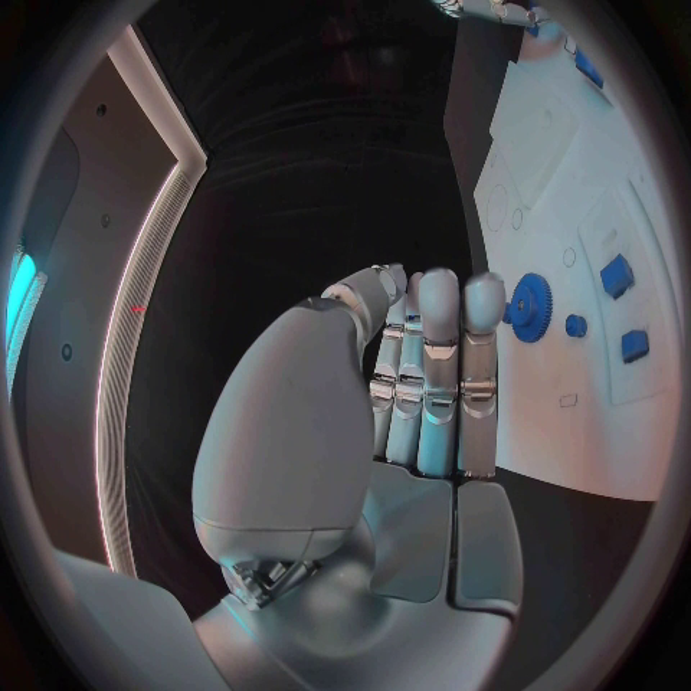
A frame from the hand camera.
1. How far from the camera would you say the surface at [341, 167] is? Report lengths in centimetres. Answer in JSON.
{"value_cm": 77.9}
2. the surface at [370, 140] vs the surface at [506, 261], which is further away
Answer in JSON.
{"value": "surface at [370, 140]"}
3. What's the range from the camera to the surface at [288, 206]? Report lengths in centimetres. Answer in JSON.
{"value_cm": 79.5}
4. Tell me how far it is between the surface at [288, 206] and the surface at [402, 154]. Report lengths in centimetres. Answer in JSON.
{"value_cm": 57.1}
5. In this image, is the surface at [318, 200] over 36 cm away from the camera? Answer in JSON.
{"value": true}
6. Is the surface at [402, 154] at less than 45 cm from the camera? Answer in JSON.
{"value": false}
